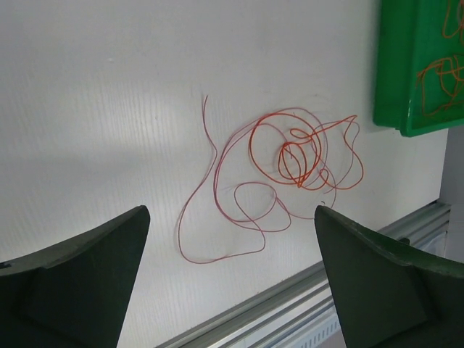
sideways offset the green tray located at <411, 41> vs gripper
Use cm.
right 24.4
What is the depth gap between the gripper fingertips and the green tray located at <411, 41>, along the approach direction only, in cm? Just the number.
30.8
